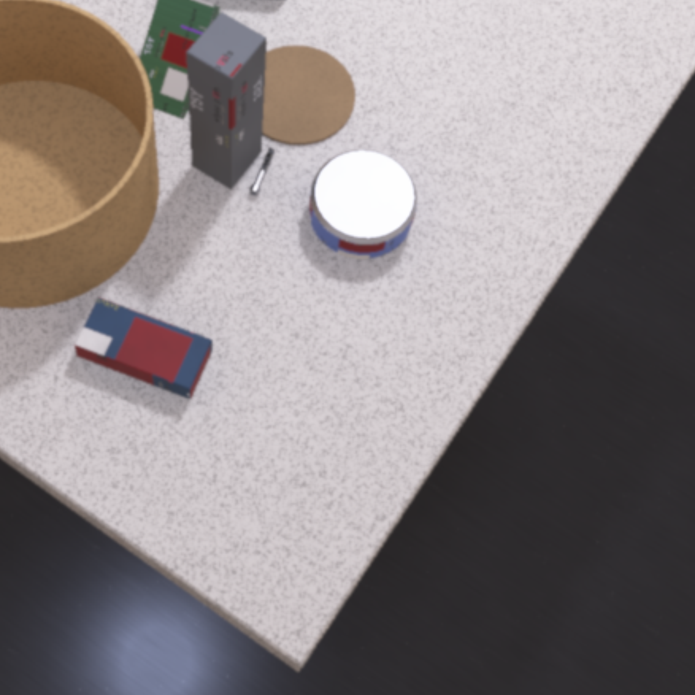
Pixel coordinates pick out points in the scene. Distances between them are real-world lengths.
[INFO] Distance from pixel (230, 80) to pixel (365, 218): 17 cm
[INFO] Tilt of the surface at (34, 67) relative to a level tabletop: 90 deg
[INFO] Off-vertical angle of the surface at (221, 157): 0 deg
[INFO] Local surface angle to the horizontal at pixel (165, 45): 39 deg
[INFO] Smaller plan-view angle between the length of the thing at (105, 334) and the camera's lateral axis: 20 deg
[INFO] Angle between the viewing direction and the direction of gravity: 23 deg
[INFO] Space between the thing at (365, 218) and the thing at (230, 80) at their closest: 6 cm
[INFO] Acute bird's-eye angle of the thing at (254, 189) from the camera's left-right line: 72 deg
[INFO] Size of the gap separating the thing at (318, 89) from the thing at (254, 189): 1 cm
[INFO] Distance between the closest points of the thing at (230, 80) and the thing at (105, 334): 14 cm
